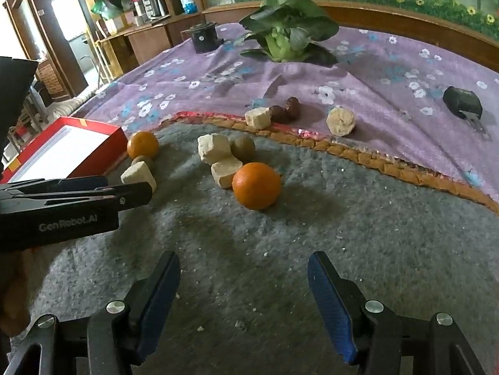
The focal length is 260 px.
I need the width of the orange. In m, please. 0.034 m.
